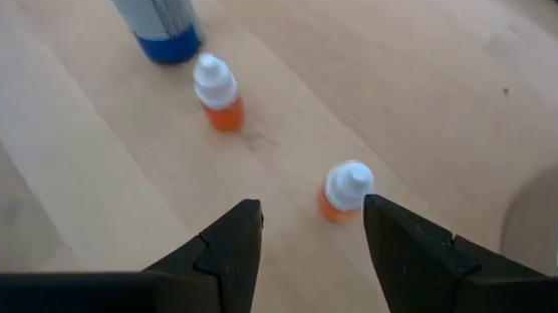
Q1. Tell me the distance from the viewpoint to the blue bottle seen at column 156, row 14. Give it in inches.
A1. approximately 5.9 in

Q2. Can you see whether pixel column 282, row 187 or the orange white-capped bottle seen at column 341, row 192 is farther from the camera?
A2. pixel column 282, row 187

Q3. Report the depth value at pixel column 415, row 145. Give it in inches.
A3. approximately 6.6 in

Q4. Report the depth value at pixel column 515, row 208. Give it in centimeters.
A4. approximately 15.5 cm

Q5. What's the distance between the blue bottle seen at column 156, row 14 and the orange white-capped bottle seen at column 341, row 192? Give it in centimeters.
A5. approximately 11.6 cm

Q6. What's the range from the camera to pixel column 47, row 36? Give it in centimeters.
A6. approximately 19.4 cm

